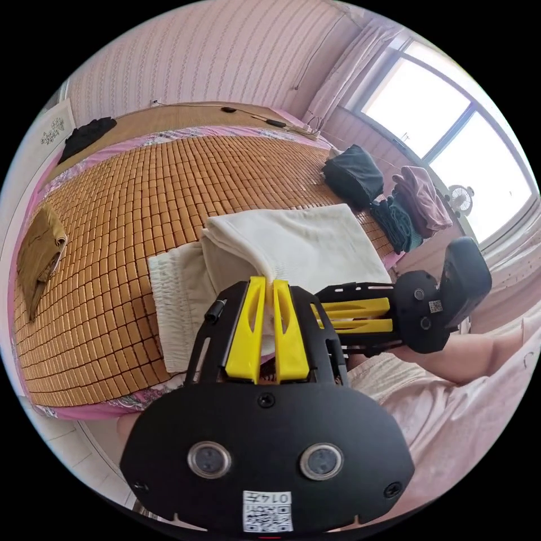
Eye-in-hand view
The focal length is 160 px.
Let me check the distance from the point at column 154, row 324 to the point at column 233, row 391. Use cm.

28 cm

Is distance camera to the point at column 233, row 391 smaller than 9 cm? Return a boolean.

true

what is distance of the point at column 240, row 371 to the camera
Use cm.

6 cm

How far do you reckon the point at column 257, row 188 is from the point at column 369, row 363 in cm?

58 cm

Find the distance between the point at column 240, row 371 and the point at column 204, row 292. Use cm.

21 cm

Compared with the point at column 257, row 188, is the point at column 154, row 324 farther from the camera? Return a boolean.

false

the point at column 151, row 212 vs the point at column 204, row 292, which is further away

the point at column 151, row 212

